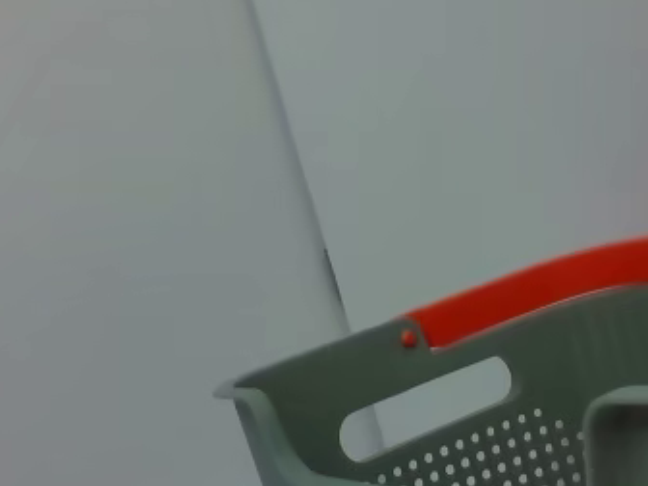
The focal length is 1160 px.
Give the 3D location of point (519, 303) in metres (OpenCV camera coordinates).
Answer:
(0.109, 0.034, 0.650)

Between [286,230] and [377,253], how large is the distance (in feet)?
0.297

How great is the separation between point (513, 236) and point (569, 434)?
0.520 ft

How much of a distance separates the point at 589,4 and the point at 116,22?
1.299 feet

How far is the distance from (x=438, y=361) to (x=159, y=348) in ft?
1.098

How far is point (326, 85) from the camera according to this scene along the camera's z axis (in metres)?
0.895

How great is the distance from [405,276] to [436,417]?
126 mm

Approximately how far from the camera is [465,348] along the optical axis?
0.631 meters

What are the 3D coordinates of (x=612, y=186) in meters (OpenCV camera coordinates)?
(0.166, -0.032, 0.677)

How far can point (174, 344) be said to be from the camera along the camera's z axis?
2.966ft

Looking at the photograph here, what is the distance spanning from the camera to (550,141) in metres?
0.711

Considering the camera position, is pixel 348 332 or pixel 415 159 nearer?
pixel 415 159

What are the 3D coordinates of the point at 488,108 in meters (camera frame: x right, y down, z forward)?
(0.105, -0.085, 0.751)

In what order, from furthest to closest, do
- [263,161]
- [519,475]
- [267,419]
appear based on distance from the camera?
1. [263,161]
2. [519,475]
3. [267,419]

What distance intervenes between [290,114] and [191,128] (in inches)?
3.23

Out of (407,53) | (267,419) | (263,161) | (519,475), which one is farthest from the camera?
(263,161)

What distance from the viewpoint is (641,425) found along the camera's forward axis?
0.291m

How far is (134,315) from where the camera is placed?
0.893 meters

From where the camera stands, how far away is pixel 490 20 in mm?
730

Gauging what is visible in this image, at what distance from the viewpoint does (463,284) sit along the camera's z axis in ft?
2.684

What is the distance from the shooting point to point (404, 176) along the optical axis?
0.845 metres

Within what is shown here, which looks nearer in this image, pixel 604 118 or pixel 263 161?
pixel 604 118

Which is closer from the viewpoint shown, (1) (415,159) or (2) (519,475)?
(2) (519,475)
